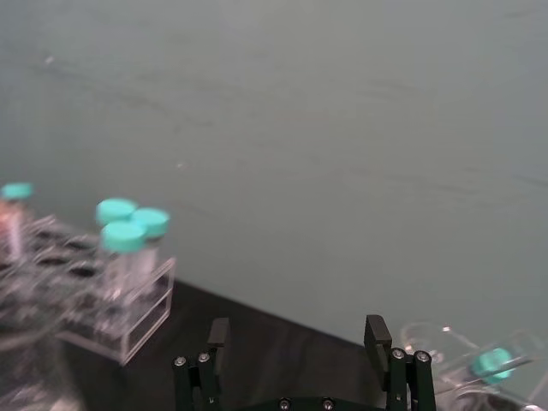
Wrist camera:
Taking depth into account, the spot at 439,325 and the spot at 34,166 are 95.9 cm apart.
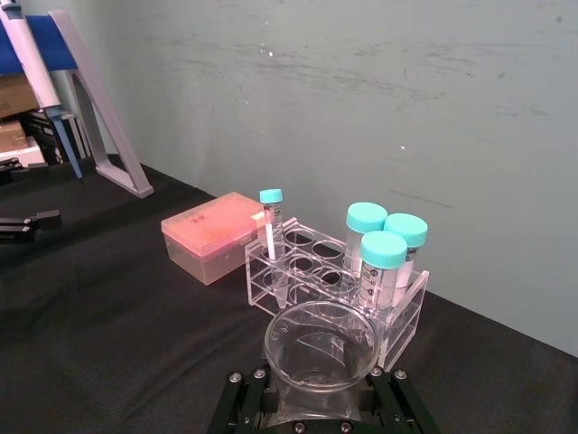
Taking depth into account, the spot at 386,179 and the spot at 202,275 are 42.8 cm apart.
